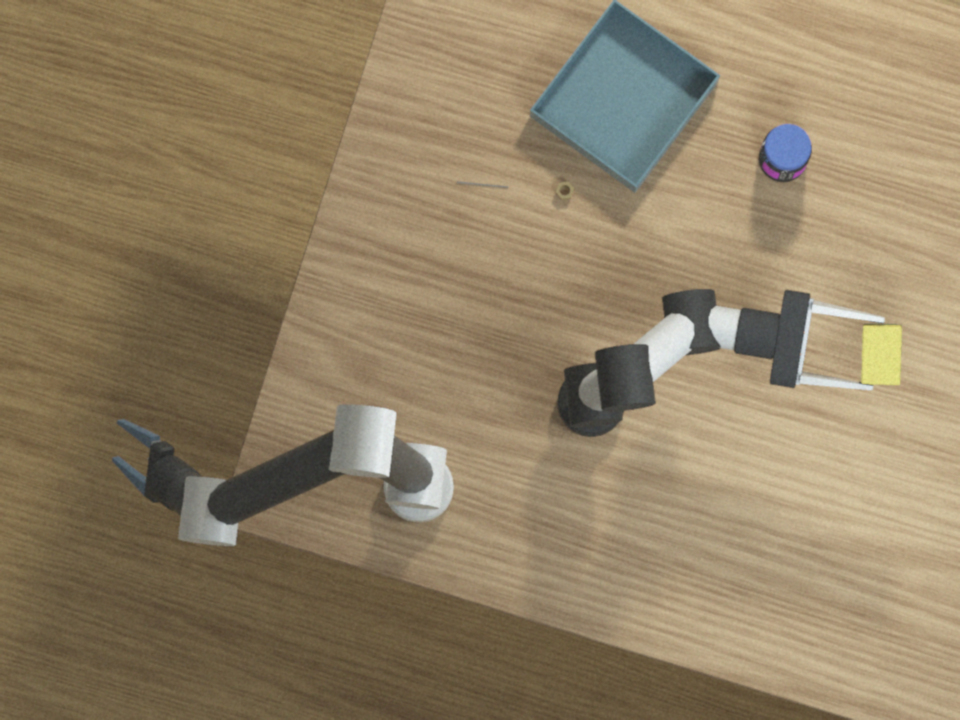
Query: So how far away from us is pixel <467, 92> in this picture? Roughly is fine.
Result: 4.9 metres.
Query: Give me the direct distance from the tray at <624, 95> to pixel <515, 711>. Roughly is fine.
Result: 1.3 metres.
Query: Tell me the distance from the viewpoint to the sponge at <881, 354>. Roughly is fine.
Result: 4.7 metres.
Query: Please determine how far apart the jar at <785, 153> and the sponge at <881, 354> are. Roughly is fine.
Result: 0.4 metres.
